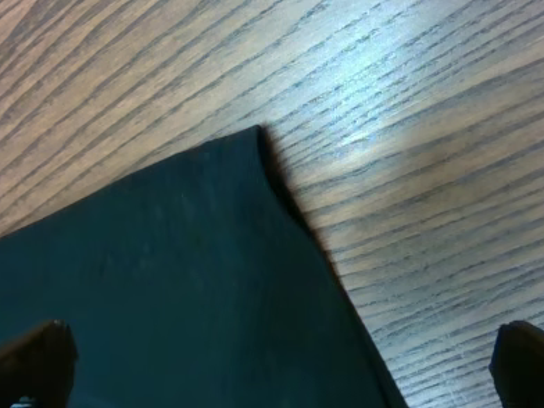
- Advance the TCP 170 mm along its approach direction: would it remain short of the dark fabric located at [181, 271]? Yes or no?
- no
- For alignment with the dark fabric located at [181, 271], what lateral step should the arm take (millimeters)?
- 46 mm to the left
